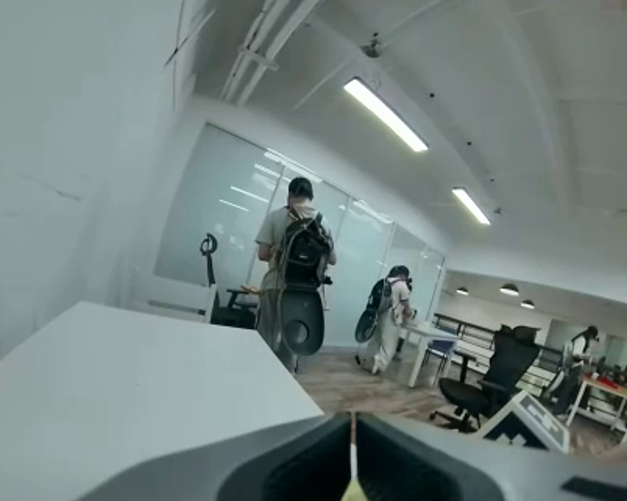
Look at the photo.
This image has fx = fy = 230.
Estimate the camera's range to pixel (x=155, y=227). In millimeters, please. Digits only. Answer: 2228
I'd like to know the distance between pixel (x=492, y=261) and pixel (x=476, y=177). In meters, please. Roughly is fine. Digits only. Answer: 1.83
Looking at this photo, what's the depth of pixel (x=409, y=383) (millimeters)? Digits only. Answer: 2470
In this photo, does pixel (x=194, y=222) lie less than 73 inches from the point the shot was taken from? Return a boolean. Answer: False
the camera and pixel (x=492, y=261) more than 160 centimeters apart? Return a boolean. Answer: True
